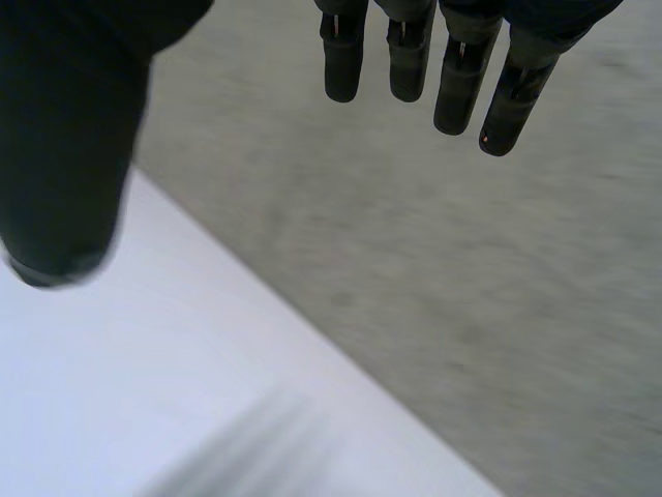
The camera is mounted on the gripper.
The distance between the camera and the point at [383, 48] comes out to 63.9cm.
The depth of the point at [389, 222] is 64.5cm.
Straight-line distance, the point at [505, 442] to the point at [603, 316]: 23.0cm.
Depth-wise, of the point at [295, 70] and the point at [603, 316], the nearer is the point at [603, 316].
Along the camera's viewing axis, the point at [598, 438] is 55.4cm out.
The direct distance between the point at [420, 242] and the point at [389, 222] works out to 5.8cm.
